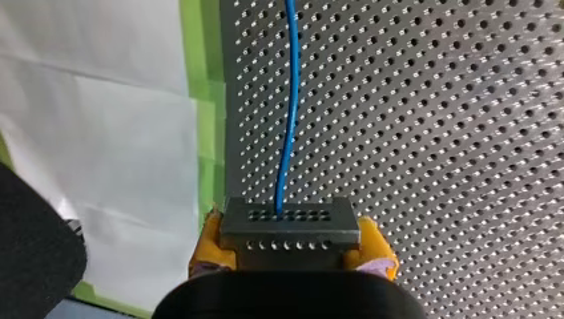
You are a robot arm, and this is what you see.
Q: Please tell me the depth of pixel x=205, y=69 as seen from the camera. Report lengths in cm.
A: ~48.9 cm
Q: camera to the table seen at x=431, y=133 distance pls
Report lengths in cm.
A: ~43.7 cm
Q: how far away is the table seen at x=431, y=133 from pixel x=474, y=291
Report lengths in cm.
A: ~22.0 cm
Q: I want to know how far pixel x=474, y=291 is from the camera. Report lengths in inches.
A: ~20.0 in
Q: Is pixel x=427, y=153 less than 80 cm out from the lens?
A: yes
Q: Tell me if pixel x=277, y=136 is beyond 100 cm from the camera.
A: no
